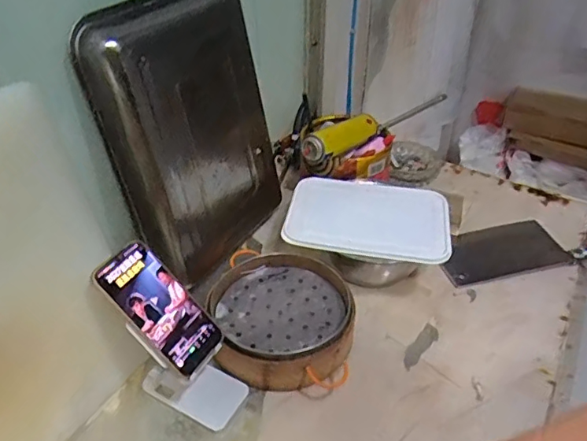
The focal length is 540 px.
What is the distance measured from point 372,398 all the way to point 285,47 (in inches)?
25.59

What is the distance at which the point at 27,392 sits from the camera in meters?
0.538

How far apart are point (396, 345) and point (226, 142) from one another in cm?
33.7

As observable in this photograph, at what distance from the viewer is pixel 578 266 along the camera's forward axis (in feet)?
2.552

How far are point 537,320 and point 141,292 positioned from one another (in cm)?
50.1

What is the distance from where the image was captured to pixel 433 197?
2.475 ft

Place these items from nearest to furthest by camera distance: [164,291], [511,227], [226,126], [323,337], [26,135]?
[26,135]
[164,291]
[323,337]
[226,126]
[511,227]

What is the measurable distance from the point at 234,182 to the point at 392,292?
258mm

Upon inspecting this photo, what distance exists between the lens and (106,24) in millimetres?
559

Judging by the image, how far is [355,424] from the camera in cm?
58.2

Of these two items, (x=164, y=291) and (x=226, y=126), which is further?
(x=226, y=126)

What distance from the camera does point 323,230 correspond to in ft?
2.286

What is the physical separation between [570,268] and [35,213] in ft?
2.284

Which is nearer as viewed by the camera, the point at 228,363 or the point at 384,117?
the point at 228,363

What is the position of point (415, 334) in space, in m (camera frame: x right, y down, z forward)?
(0.152, 0.141, 0.677)

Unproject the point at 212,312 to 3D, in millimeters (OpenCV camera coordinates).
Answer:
(-95, 108, 637)

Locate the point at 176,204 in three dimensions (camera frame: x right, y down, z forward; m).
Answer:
(-0.141, -0.019, 0.647)

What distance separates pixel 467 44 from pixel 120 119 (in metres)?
1.541

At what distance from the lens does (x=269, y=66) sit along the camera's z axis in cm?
99.9

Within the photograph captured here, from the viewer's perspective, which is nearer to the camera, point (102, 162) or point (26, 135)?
point (26, 135)

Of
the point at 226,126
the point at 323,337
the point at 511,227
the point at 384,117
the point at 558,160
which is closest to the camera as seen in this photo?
the point at 323,337

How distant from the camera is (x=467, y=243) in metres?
0.807

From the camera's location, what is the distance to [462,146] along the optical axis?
1915 millimetres
